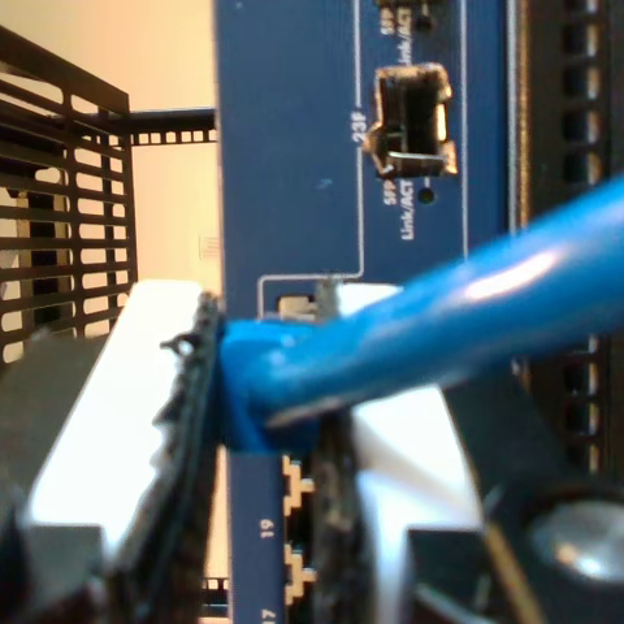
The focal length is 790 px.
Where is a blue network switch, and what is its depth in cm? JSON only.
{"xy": [311, 213], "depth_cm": 12.0}
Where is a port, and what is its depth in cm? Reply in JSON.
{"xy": [408, 143], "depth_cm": 11.7}
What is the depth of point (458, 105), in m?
0.115
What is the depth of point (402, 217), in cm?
11.8
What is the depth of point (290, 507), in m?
0.125
